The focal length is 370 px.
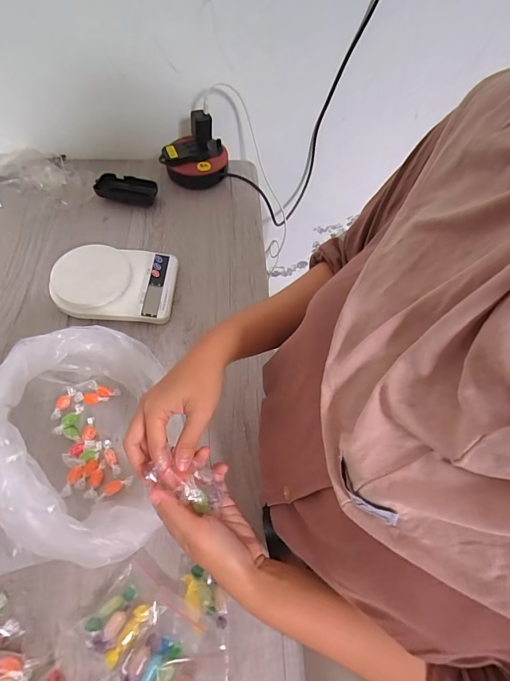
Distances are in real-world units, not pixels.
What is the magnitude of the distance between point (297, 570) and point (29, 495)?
23.5cm

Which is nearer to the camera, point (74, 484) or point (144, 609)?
point (144, 609)

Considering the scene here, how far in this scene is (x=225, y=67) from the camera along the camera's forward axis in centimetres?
71.1

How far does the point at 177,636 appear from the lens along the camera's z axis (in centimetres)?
36.5

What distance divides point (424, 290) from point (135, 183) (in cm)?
64.4

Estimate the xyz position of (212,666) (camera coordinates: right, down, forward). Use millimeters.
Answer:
(-42, 318, 360)

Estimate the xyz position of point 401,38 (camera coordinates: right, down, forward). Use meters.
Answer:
(0.243, -0.500, 0.611)

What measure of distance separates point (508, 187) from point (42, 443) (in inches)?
20.49

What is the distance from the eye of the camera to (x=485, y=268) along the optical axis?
17.6 cm

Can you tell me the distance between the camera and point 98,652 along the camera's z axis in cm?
36.1

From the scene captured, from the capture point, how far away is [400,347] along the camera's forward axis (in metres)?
0.206

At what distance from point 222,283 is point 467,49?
598 mm

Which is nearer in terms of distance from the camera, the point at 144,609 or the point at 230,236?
the point at 144,609

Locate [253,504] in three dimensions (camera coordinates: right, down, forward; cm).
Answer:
(-0.2, 19.6, 44.0)

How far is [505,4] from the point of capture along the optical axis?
599mm

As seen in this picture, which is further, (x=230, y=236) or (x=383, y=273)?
(x=230, y=236)

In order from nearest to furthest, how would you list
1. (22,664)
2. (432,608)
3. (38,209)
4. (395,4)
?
1. (432,608)
2. (22,664)
3. (395,4)
4. (38,209)

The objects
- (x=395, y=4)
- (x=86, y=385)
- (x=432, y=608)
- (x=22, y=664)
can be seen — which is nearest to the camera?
(x=432, y=608)

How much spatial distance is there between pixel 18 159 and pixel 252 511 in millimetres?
715

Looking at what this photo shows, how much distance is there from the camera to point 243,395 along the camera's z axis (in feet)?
1.655

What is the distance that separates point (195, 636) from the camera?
365mm

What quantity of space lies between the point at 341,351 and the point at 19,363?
0.322 metres

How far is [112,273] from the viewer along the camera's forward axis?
1.872 ft
